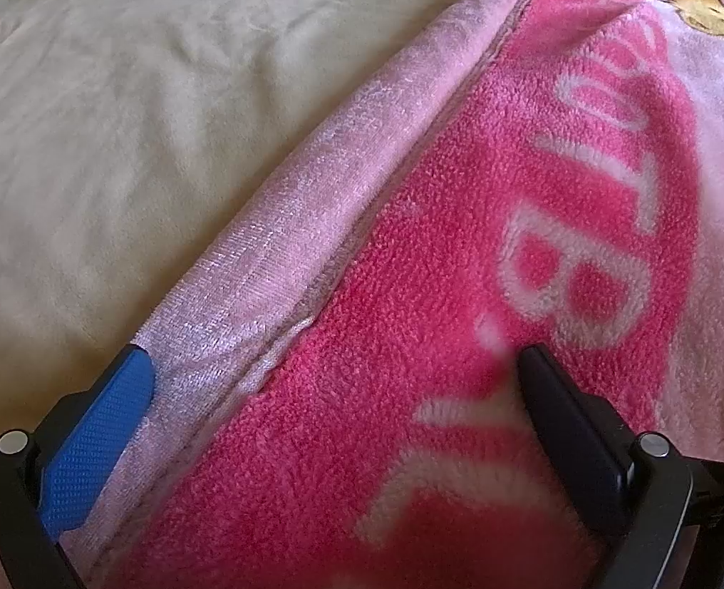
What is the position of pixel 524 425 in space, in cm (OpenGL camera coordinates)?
(3.6, -3.0, -9.0)

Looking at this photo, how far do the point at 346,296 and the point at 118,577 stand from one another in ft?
0.285

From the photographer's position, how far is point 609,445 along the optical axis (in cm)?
7.0

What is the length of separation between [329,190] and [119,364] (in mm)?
76

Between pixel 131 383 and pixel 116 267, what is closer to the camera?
pixel 131 383

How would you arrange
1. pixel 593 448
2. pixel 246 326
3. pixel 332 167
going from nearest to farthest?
pixel 593 448 → pixel 246 326 → pixel 332 167

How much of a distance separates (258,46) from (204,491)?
224 millimetres

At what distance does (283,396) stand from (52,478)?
0.175 ft

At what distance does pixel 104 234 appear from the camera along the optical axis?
14.0 cm

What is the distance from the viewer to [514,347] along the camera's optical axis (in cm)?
10.1

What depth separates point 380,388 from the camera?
9.7 cm

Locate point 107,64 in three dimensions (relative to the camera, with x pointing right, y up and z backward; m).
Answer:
(-0.169, 0.148, -0.226)

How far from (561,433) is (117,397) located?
0.093 metres

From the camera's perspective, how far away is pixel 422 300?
0.353ft

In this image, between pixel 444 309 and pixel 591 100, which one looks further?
pixel 591 100

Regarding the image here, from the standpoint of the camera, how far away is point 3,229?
0.147 m

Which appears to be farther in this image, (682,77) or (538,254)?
(682,77)

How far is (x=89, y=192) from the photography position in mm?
155

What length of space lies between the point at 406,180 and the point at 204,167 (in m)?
0.081

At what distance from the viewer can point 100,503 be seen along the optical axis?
3.01 inches

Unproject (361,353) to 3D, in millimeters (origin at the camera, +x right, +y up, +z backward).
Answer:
(0, -14, -102)

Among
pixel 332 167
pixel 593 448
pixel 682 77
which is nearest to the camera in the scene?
pixel 593 448

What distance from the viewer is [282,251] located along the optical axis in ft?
0.383
